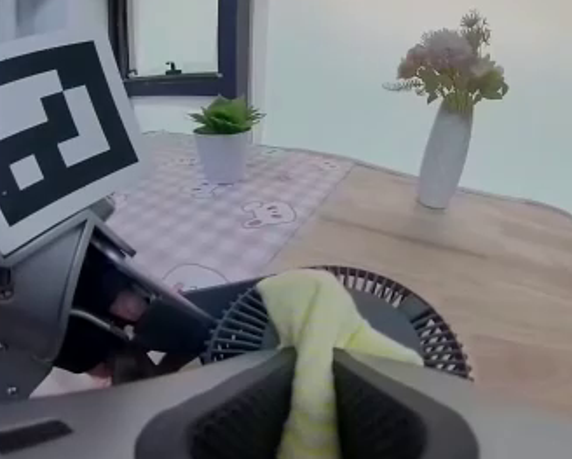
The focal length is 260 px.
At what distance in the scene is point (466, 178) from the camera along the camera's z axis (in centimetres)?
87.5

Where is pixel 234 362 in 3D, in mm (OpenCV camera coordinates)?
(-20, 51, 96)

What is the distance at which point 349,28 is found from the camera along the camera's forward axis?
0.820 m

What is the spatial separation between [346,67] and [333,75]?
6.0 centimetres

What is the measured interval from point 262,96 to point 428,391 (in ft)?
4.148

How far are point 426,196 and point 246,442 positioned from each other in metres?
0.469

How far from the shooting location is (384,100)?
0.894m

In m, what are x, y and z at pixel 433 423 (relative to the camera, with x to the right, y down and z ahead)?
(0.036, 0.050, 0.052)

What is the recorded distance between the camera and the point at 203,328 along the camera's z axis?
5.97 inches

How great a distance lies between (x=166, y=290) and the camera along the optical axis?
12.7 cm

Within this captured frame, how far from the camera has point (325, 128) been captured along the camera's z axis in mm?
1069

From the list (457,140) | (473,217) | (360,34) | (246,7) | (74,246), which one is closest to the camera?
(74,246)

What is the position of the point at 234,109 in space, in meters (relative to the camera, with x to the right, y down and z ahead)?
(-0.095, -0.214, 0.445)

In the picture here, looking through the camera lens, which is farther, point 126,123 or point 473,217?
point 473,217

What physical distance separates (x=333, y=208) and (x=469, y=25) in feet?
1.227

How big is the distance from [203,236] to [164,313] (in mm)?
236

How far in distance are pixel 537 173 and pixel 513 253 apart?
2.464ft

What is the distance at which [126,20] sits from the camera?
3.958 ft

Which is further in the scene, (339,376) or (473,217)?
(473,217)

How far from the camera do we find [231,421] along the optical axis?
6.9 centimetres

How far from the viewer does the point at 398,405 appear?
0.063 m

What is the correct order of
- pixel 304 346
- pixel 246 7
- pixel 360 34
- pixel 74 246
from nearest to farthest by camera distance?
pixel 74 246
pixel 304 346
pixel 360 34
pixel 246 7
